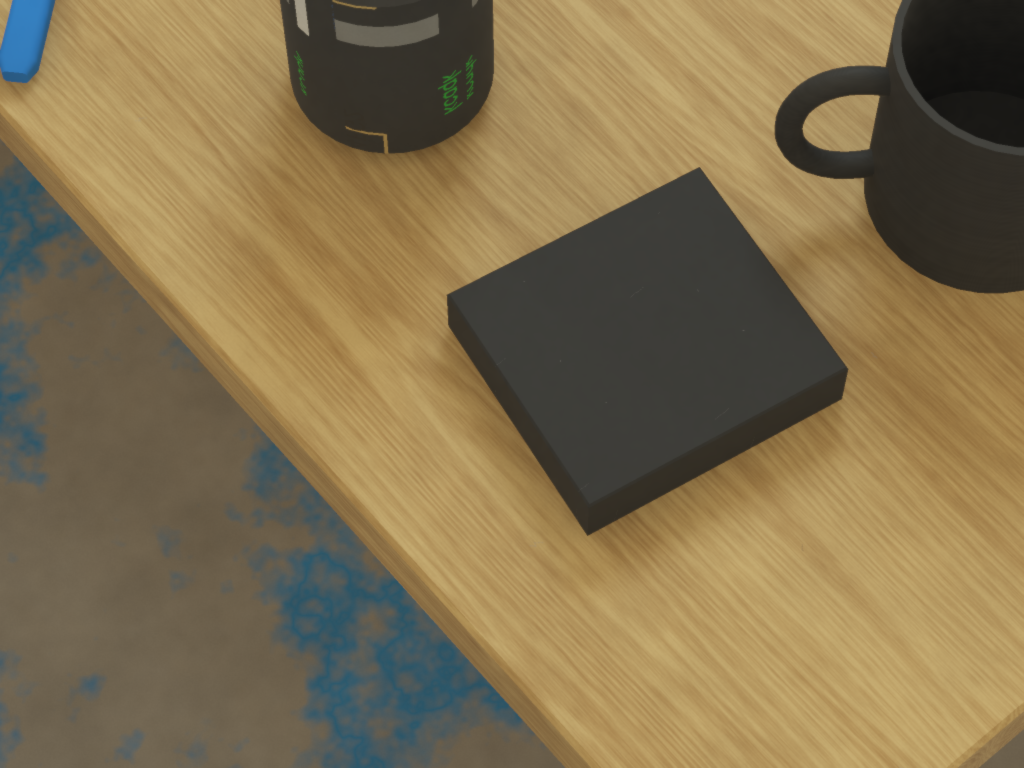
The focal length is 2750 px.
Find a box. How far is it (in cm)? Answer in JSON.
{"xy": [645, 349], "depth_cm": 94.7}
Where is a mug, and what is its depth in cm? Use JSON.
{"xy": [924, 159], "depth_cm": 93.2}
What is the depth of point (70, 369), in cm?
168.9
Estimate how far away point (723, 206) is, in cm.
97.4
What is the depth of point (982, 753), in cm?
91.4
